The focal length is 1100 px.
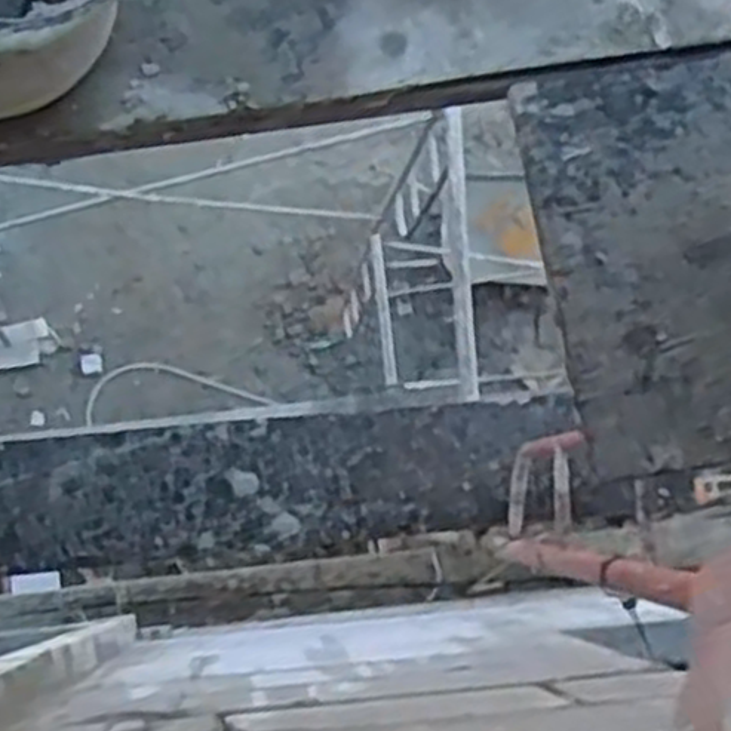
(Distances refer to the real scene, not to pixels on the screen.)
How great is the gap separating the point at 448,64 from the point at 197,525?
5.970 feet

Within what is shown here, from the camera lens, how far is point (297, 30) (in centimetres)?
82.1

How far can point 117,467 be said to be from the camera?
2.488 m

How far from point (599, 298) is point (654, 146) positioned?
129 mm

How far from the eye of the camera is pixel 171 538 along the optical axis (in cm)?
248.8

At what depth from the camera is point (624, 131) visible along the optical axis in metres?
0.837

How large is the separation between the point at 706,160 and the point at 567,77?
12.3 cm

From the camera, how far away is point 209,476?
251.9 cm

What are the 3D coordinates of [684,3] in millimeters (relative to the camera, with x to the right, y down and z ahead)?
(252, -286, 852)

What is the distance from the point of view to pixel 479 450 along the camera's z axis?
2608 mm

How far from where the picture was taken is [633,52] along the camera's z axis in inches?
33.42

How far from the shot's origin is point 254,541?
2.531 m

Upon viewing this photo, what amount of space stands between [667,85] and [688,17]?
0.060 m

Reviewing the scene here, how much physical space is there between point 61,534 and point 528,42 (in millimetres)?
1897

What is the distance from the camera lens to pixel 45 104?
79.2 centimetres

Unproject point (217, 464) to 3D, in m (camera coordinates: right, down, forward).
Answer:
(-0.340, 0.220, 2.526)

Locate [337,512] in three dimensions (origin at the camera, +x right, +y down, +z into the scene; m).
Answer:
(-0.068, 0.327, 2.554)
